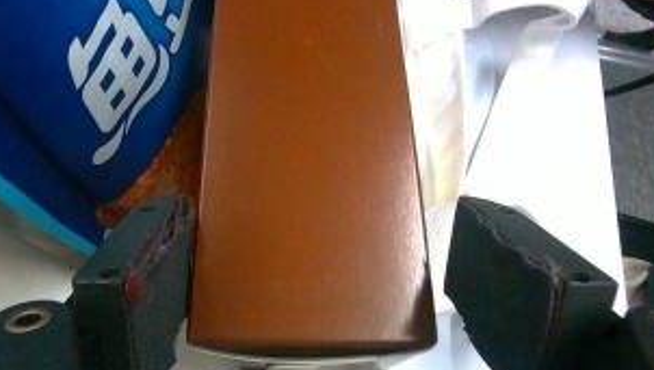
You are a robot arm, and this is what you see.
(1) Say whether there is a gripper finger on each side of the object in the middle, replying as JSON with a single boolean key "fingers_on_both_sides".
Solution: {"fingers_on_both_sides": true}
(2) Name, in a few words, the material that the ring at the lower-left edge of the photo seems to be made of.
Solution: Brass-coloured metal
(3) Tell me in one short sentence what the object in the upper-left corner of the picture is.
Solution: It looks like a shiny blue package with large white lettering.
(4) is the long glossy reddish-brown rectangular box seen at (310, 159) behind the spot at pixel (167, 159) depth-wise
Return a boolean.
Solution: False
